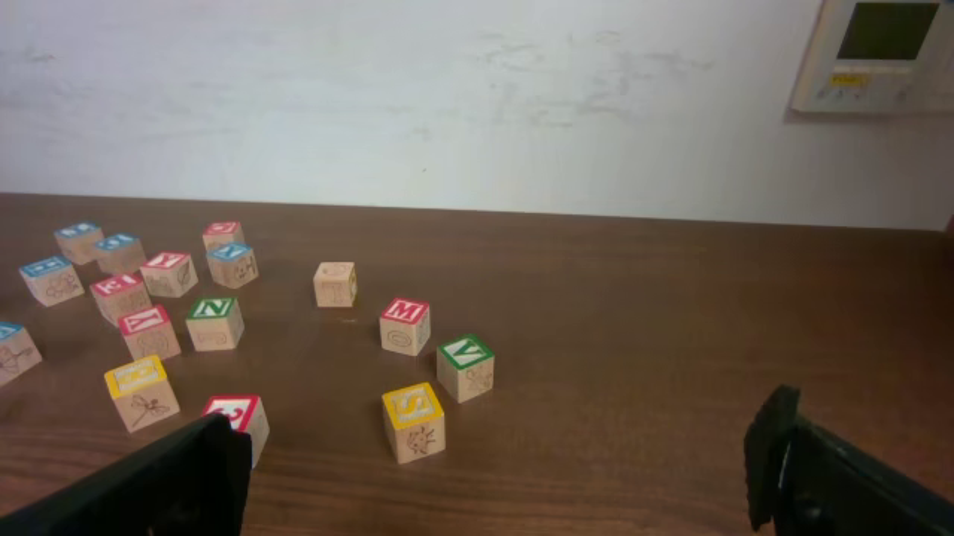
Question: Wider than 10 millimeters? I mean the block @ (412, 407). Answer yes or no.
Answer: yes

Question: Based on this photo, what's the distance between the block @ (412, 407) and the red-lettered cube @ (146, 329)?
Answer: about 214 millimeters

